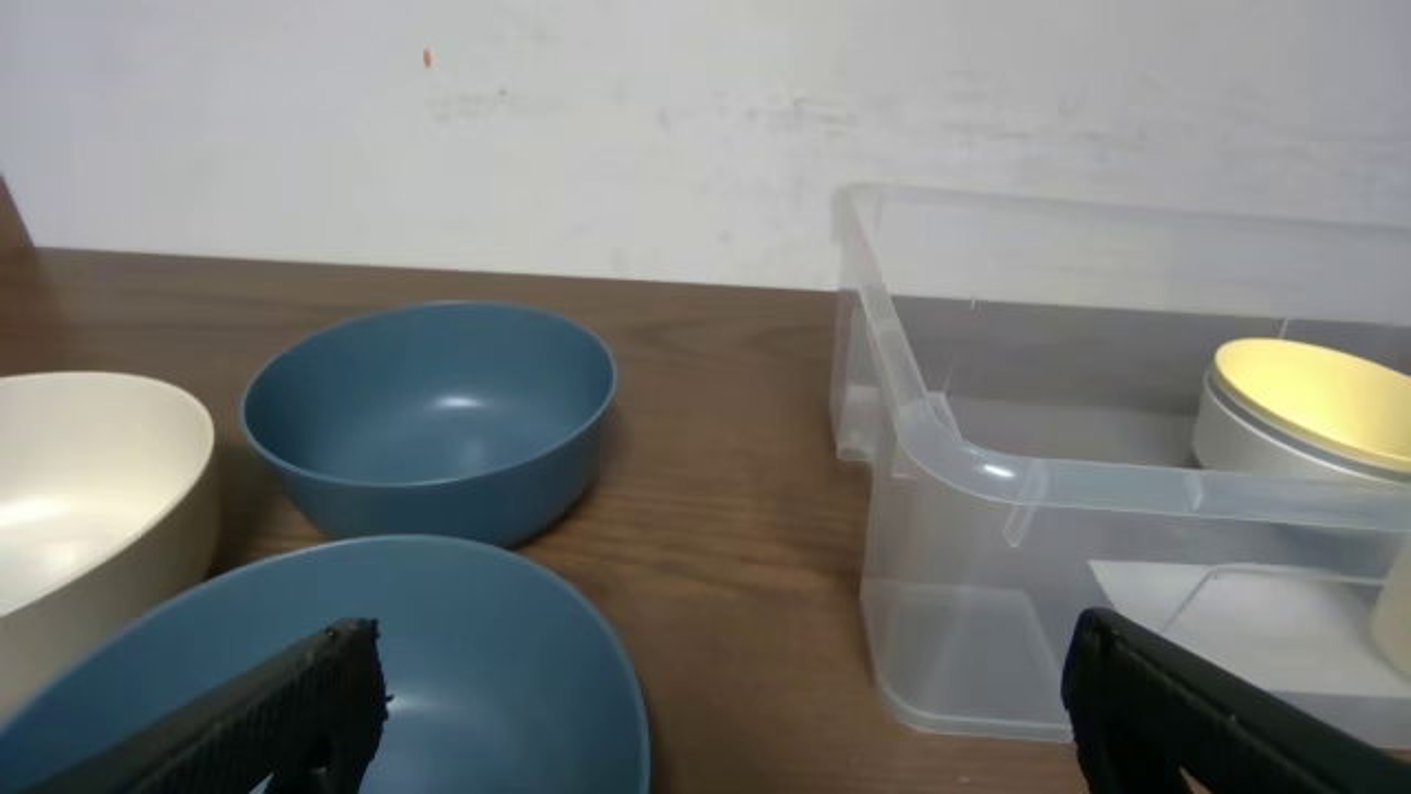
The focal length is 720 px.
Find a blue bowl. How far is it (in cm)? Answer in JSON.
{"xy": [424, 415], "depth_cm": 40.1}
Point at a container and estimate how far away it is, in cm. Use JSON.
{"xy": [1041, 316], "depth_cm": 44.1}
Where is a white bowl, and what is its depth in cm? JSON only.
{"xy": [104, 433], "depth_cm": 33.3}
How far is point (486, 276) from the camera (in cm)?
59.1
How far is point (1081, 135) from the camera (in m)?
0.538
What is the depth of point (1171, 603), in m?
0.213
